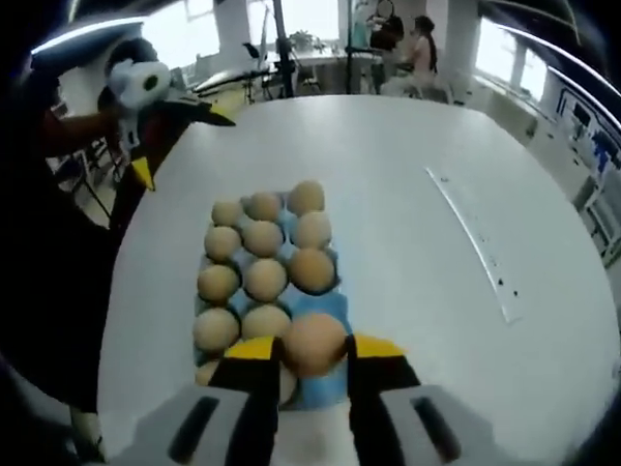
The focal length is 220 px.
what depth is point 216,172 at 379 mm
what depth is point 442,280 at 220 mm
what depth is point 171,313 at 213 mm
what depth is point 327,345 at 97 mm
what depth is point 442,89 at 1502 mm
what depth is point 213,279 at 180 mm
